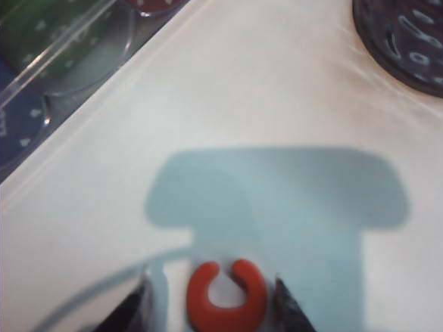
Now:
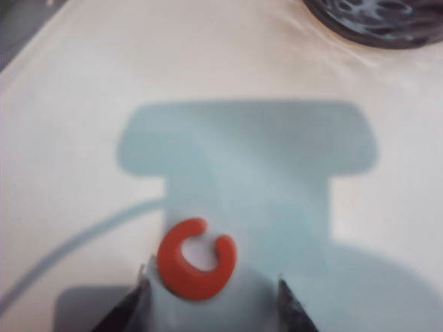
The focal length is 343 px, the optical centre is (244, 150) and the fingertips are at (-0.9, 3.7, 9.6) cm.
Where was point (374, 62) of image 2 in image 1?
out of view
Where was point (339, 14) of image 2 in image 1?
[411, 67]
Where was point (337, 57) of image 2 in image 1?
[404, 107]
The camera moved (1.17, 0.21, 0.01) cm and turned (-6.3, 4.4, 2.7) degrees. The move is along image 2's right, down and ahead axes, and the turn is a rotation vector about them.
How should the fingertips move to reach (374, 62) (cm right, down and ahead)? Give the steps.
In image 1: out of view, so can't triangulate
Depth by eye ~ 11.5 cm
Right of the camera = (x - centre x) * depth / focal length = (374 - 244) * 11.5 / 343 = 4.4 cm
Down from the camera = (y - centre y) * depth / focal length = (62 - 150) * 11.5 / 343 = -3.0 cm
From the fingertips = (right, down, depth) - fingertips = (4.4, -3.0, 11.5) - (-0.9, 3.7, 9.6) = (5.3, -6.7, 1.9) cm
Between the fingers? no
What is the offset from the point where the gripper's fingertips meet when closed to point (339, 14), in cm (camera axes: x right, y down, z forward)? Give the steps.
In image 1: (411, 67)
Lens distortion: small
With the camera's turn undone = (411, 67) rotated by (6.3, -4.4, -2.7) degrees = (380, 22)
Disparity in x = 380 - 339 = 41 px
Pixels from centre = 380 - 244 = 136 px
Depth = (focal length * move right - pixels from centre * move ahead) / disparity = (343 * 1.17 - 136 * 0.01) / 41 = (401.31 - 1.36) / 41 = 399.95 / 41 = 9.8 cm
Right of the camera = (x - centre x) * depth / focal length = (339 - 244) * 9.8 / 343 = 2.7 cm
Down from the camera = (y - centre y) * depth / focal length = (14 - 150) * 9.8 / 343 = -3.9 cm
From the fingertips = (right, down, depth) - fingertips = (2.7, -3.9, 9.8) - (-0.9, 3.7, 9.6) = (3.6, -7.6, 0.2) cm
Between the fingers? no
